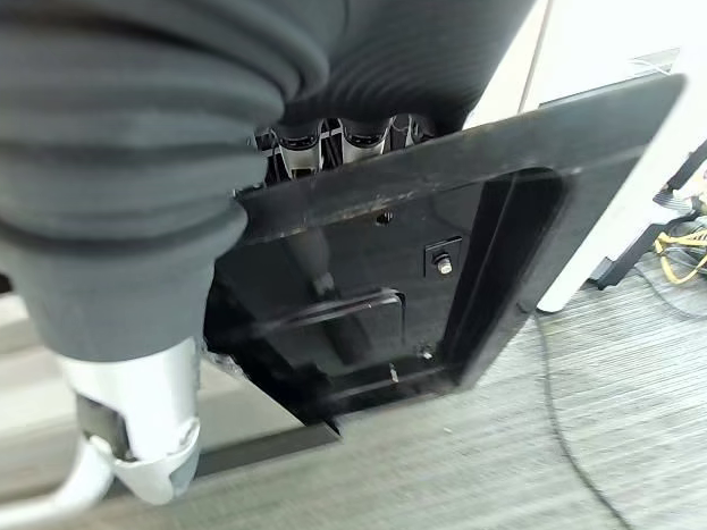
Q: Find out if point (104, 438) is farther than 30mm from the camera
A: yes
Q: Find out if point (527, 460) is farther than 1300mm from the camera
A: no
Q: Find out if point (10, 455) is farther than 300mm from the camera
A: no
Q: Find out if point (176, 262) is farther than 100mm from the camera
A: no
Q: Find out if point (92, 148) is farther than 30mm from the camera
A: yes
